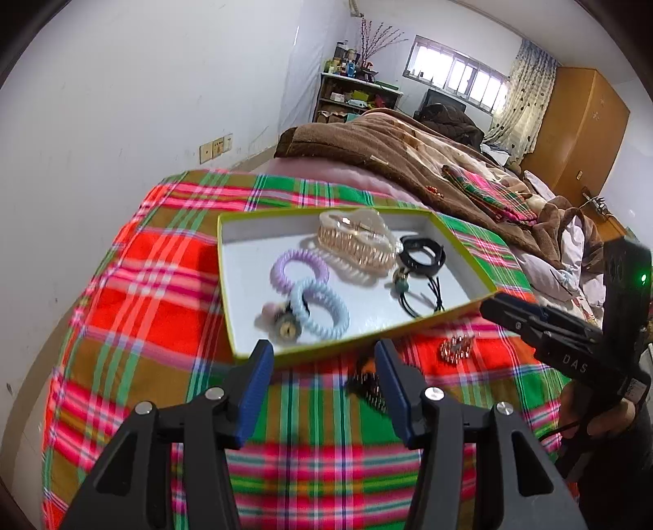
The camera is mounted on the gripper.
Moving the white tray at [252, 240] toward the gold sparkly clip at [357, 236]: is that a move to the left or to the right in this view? right
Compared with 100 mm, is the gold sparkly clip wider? no
